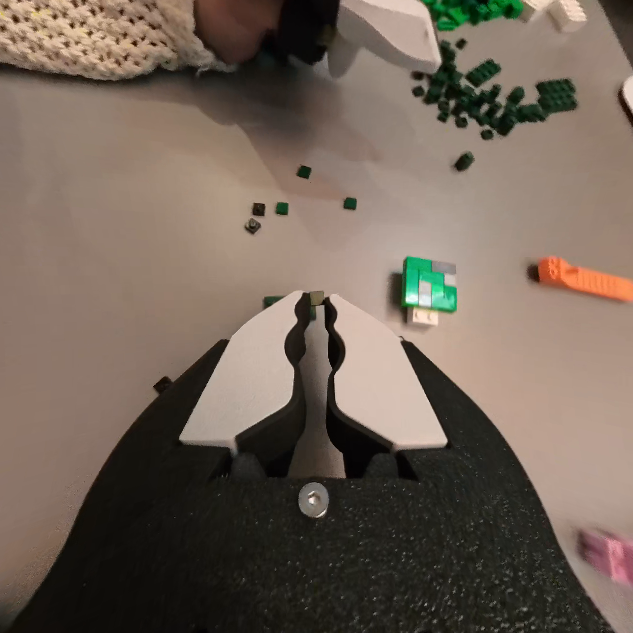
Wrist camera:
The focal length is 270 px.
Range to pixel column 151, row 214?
180 millimeters
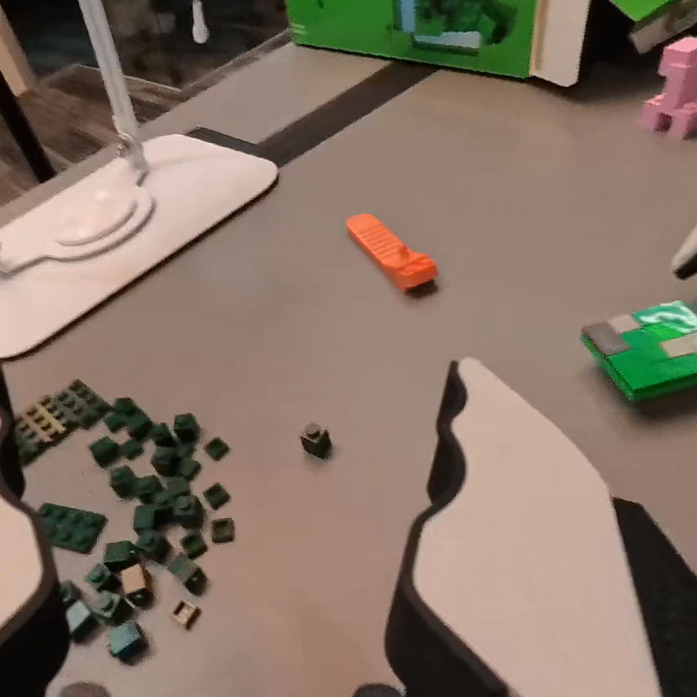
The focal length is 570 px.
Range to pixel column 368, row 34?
488 millimeters
